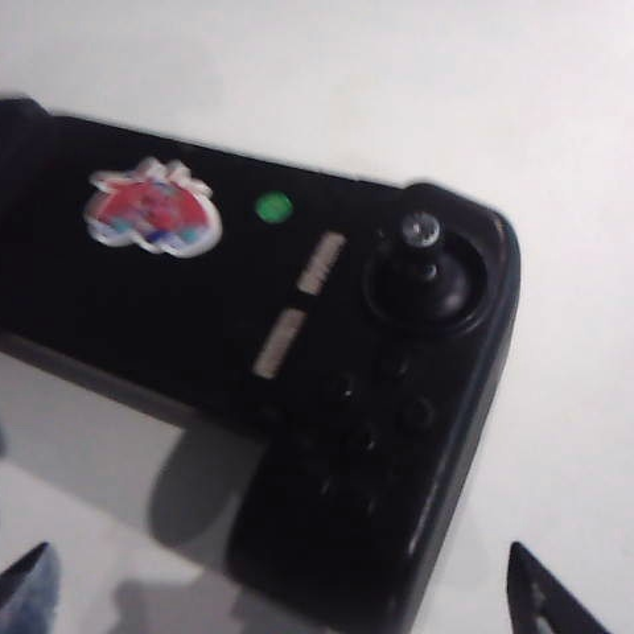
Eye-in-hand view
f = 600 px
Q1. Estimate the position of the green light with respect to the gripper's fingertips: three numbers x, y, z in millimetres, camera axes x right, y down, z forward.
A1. (-9, -68, 79)

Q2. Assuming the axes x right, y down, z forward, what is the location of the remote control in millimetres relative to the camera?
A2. (-1, -1, 150)

